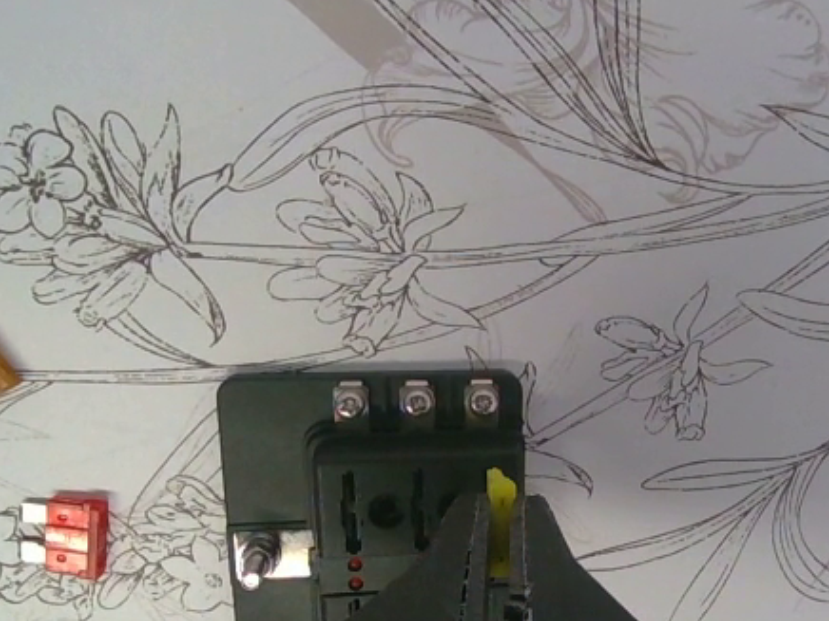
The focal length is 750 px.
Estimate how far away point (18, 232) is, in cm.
16.0
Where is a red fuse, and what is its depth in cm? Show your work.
Location: (73, 544)
Endpoints: (25, 538), (107, 538)
Size in the image = 107 - 25 = 82 px
Real size: about 2.0 cm
Depth = focal length * real size / size in the image = 750 * 2.0 / 82 = 18.3 cm
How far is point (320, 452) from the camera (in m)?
0.163
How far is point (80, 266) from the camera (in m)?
0.163
